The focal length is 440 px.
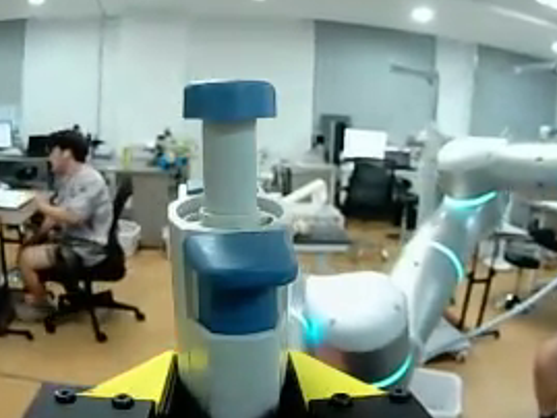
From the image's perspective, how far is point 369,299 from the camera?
434 millimetres

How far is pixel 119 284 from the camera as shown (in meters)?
3.078

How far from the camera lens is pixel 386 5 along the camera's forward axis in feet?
13.907

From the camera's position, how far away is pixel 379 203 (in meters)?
4.082

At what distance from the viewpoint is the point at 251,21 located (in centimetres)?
502.3

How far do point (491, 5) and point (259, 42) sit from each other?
277.5cm

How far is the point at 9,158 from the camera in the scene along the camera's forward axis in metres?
4.274

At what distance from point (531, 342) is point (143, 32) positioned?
494.8 centimetres

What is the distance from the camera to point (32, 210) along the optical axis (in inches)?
85.50

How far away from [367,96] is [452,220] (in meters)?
5.057

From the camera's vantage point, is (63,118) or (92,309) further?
(63,118)

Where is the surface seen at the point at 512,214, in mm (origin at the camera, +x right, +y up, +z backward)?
(2372, -74, -4004)

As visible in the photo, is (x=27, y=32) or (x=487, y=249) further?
(x=27, y=32)

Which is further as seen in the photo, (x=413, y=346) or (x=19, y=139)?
(x=19, y=139)

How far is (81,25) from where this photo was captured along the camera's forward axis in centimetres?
457.4

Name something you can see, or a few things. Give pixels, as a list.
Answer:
- pipette [232, 296]

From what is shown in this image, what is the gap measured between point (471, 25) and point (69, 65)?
4.888m

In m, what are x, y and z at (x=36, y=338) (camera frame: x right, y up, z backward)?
(-1.365, -0.765, -2.171)
